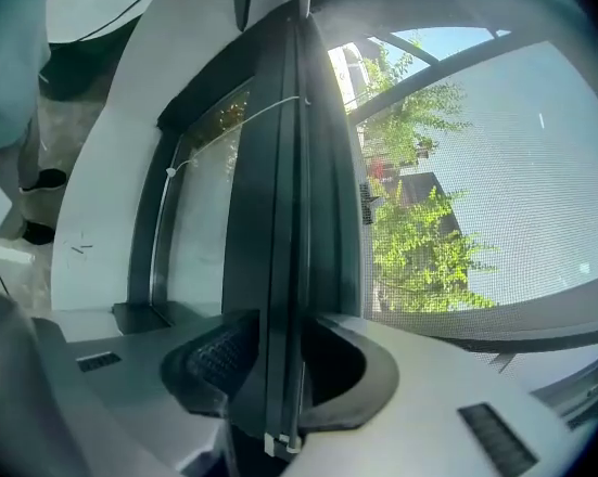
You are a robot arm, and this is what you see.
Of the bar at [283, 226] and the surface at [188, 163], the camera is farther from the surface at [188, 163].
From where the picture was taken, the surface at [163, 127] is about 453mm away.
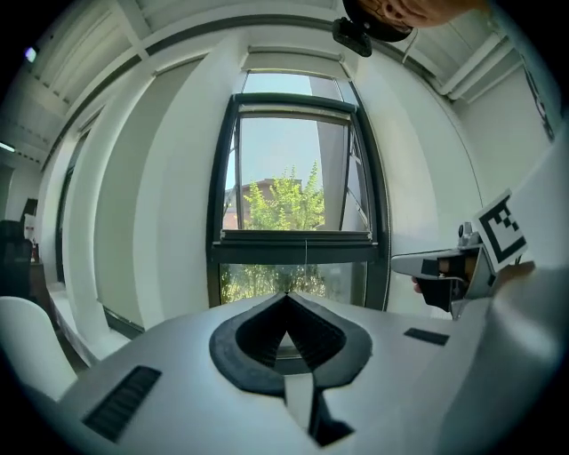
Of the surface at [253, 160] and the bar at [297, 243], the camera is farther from the surface at [253, 160].
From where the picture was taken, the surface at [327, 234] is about 542mm away.
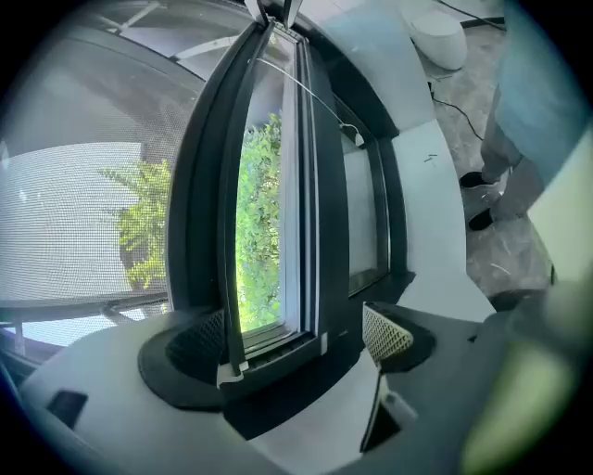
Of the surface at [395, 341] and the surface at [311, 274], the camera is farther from the surface at [311, 274].
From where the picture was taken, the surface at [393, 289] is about 372mm away.
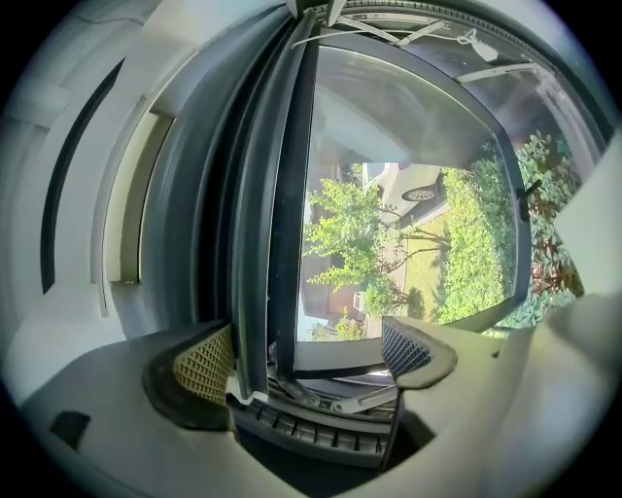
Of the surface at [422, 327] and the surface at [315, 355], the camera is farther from the surface at [315, 355].
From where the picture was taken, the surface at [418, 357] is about 43mm away.
